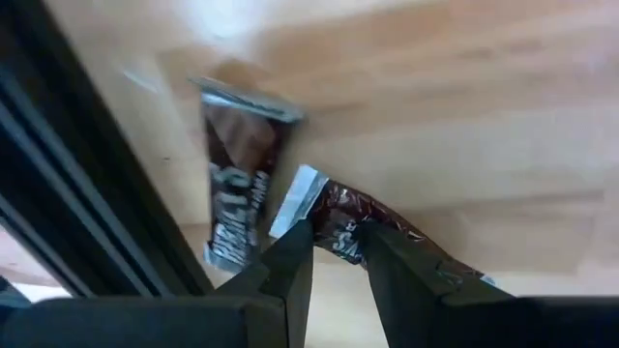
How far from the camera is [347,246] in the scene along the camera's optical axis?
106 millimetres

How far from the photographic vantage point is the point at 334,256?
4.89 inches

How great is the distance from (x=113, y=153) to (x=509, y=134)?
0.132 metres

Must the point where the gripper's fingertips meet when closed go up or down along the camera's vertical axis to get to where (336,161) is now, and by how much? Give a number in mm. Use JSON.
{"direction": "up", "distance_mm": 24}

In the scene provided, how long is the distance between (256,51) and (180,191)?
0.234 feet

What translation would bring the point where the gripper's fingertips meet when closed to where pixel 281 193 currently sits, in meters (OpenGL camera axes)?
(-0.021, 0.013, -0.001)

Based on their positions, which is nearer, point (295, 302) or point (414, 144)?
point (295, 302)

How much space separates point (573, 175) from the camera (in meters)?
0.083

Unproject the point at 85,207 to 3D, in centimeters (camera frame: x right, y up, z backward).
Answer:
(-9.2, -1.2, -12.7)

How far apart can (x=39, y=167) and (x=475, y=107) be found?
15.2 cm

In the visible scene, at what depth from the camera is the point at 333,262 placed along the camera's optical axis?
5.05 inches

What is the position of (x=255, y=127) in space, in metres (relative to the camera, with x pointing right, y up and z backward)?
(-0.016, 0.014, -0.090)

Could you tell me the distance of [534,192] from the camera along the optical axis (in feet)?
0.290

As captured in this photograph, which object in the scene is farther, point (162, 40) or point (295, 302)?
point (162, 40)

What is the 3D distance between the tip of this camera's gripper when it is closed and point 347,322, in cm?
6.9

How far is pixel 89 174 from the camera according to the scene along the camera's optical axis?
115 mm

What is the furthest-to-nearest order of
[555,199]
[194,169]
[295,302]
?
[194,169], [555,199], [295,302]

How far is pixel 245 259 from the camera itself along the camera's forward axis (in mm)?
121

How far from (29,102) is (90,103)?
0.016m

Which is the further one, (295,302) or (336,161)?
(336,161)

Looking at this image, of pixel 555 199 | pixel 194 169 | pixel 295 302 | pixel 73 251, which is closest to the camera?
pixel 295 302

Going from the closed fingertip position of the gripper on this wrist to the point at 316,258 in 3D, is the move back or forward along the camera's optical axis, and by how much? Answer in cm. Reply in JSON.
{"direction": "forward", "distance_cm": 2.0}

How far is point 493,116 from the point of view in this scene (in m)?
0.079

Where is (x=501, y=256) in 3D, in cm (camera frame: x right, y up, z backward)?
(6.4, -2.7, -10.5)

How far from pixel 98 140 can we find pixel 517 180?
5.53 inches

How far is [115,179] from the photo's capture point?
0.122m
